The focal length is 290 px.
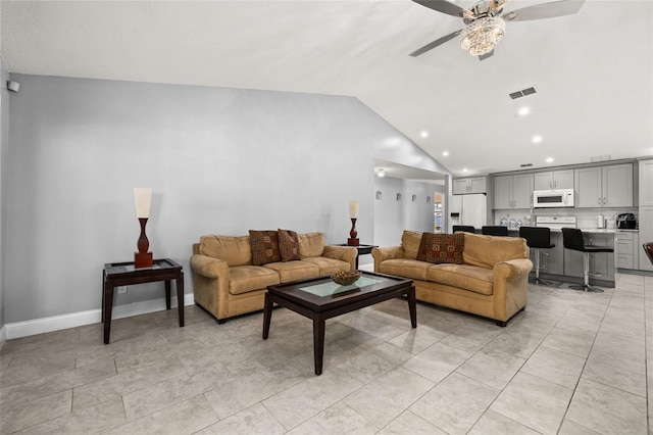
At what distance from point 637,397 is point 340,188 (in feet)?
13.2

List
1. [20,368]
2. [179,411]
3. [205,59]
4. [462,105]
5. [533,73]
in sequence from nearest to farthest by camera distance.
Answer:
[179,411] → [20,368] → [205,59] → [533,73] → [462,105]

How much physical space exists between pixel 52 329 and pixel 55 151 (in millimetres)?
1691

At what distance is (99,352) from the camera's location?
2.34 meters

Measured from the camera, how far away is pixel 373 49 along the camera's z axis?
3.45 metres

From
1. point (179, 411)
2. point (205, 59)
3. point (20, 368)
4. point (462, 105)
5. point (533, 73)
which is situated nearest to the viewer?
point (179, 411)

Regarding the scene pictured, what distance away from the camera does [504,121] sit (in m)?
5.01

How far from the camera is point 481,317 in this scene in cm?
311

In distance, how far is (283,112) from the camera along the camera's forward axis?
4.37 metres

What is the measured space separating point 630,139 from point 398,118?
3.79 meters

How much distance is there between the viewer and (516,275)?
2887 mm

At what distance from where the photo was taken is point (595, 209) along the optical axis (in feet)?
20.9

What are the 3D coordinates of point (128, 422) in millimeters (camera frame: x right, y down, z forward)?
(-1041, 1073, 1542)

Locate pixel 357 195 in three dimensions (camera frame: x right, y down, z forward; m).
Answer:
(0.57, -0.40, 5.35)

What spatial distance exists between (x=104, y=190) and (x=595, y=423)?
4.23 meters

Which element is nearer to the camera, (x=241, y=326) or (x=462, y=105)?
(x=241, y=326)

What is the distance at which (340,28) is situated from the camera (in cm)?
291

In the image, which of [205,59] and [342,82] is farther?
[342,82]

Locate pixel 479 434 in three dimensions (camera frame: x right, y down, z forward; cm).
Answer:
(75, 107, 145)

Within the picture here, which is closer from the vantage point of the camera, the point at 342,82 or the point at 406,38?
the point at 406,38

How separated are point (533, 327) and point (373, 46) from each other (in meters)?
3.41

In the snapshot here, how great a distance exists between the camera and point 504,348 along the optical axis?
241cm

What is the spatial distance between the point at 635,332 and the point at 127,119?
548 centimetres
